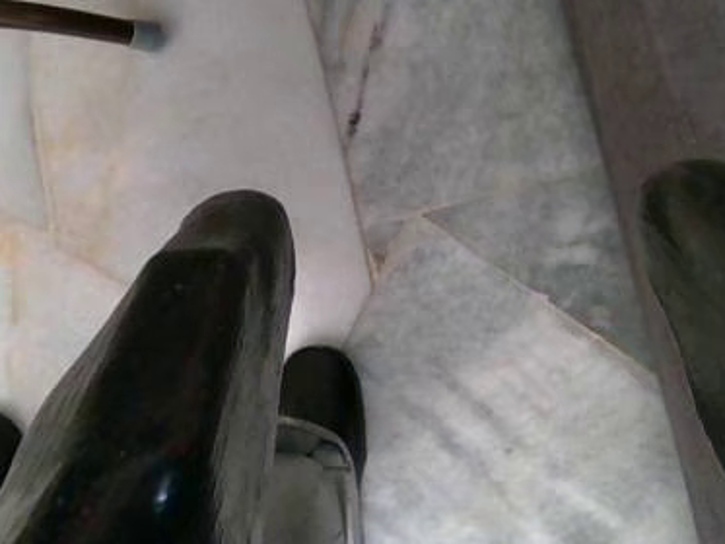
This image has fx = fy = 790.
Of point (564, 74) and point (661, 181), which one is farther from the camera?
point (564, 74)
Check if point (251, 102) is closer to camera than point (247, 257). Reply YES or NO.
NO
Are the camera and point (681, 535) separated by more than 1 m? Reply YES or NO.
NO
